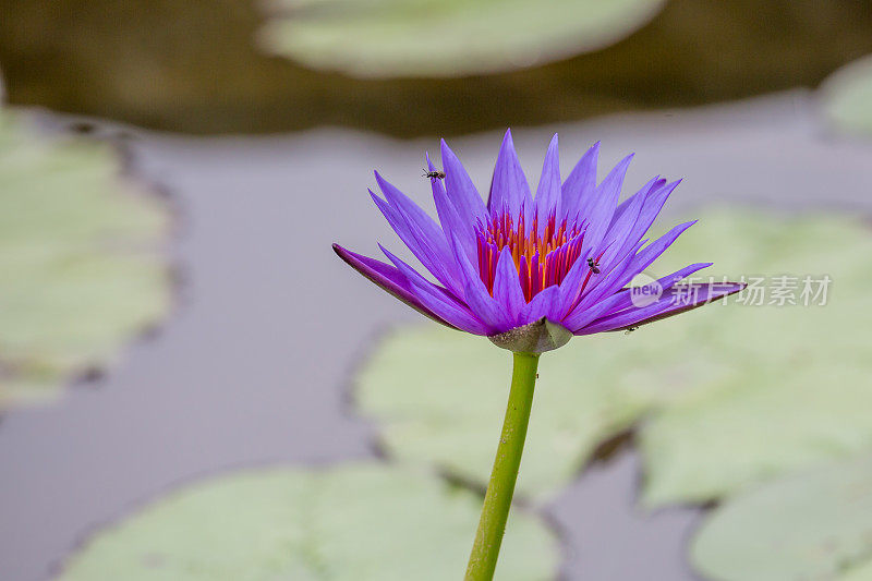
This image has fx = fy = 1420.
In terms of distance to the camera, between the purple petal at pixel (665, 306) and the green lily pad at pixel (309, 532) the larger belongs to the green lily pad.
